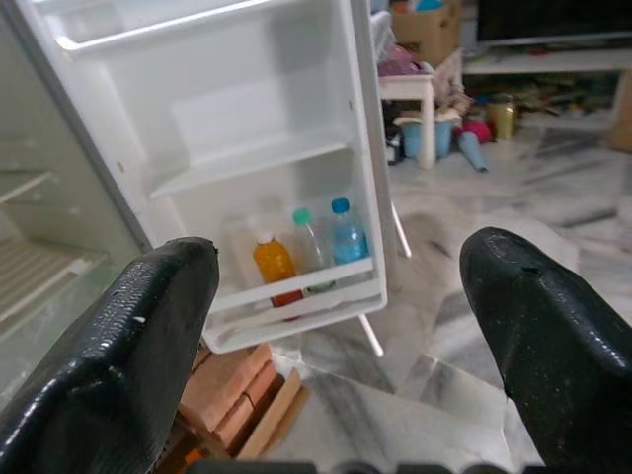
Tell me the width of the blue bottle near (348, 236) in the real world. 4.9 centimeters
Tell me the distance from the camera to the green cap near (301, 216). 67.0 centimeters
